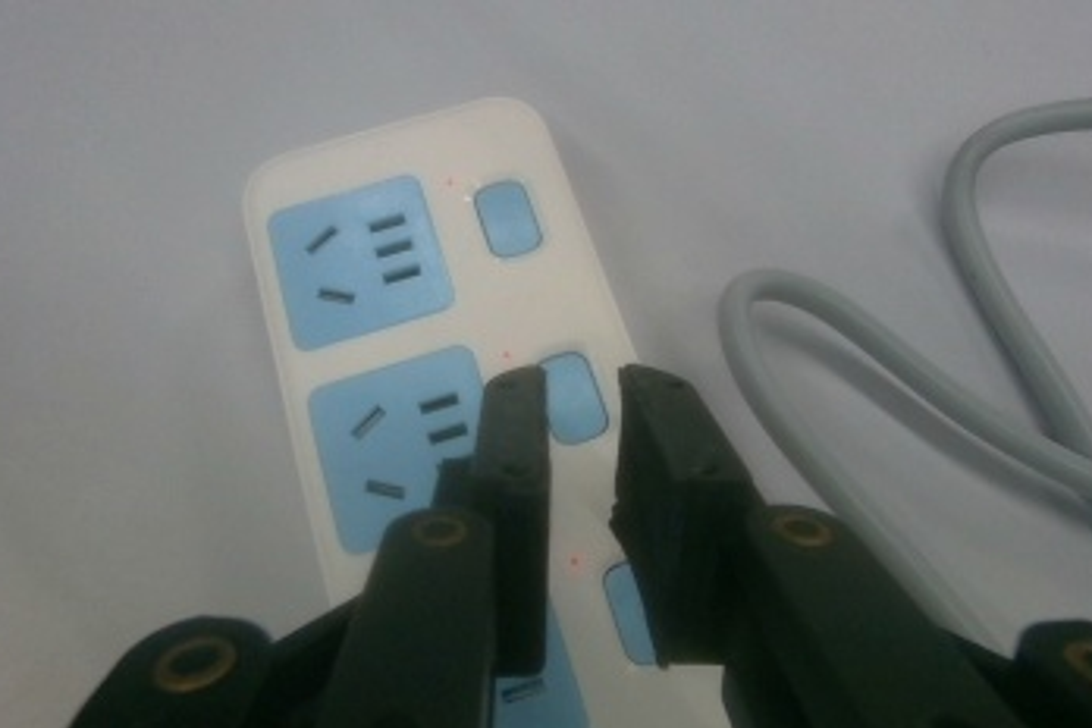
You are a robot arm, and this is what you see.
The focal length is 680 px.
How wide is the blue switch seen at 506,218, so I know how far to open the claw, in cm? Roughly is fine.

1cm or so.

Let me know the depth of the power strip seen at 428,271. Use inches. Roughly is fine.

It's about 6in away.

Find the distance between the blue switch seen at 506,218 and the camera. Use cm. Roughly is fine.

The depth is 15cm.

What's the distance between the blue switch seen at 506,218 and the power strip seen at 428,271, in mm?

About 21mm.

